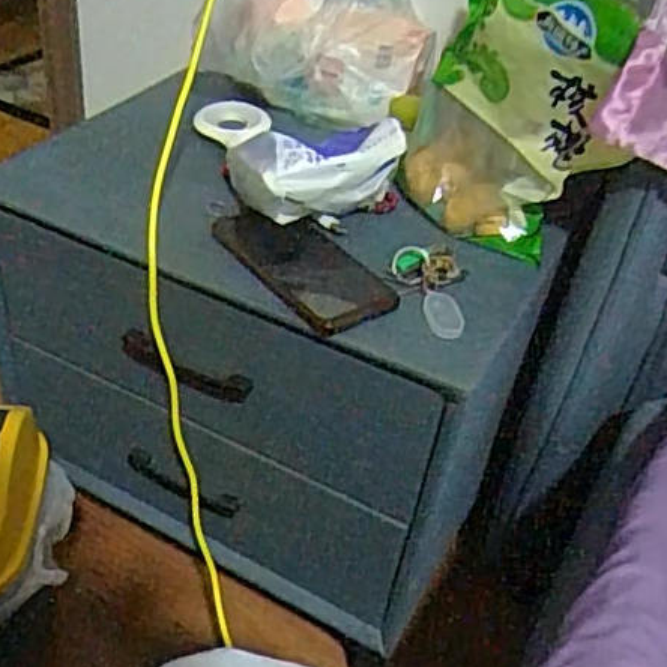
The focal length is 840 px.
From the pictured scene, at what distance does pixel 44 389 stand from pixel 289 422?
0.293 metres

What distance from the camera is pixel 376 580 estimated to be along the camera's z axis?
78.0cm

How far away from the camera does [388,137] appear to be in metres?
0.726

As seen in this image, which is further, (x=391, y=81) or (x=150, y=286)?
(x=391, y=81)

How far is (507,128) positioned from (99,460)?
1.717 ft

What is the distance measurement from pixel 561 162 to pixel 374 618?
44.5 centimetres

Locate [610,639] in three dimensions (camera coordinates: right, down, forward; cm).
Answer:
(16.1, 17.9, 50.4)

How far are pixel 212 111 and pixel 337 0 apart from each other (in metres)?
0.170

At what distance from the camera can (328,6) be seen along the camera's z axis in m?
0.883

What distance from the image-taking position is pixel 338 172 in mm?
695

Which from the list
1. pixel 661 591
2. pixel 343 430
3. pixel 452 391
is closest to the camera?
pixel 661 591

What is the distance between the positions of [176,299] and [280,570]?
311mm

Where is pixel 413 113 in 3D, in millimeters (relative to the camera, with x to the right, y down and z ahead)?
(74, -206, 803)

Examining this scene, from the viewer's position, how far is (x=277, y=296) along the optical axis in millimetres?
650

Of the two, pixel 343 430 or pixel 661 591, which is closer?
pixel 661 591

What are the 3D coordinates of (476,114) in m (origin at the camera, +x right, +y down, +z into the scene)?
(0.123, -0.189, 0.748)

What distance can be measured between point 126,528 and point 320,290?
52.0cm

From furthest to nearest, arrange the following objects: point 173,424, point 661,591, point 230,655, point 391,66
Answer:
1. point 391,66
2. point 173,424
3. point 661,591
4. point 230,655

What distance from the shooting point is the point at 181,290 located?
68.0 centimetres

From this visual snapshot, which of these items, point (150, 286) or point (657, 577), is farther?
point (150, 286)

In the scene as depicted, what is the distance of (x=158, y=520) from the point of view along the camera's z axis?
88.8cm

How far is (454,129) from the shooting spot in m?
0.769

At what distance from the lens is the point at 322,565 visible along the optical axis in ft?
2.646
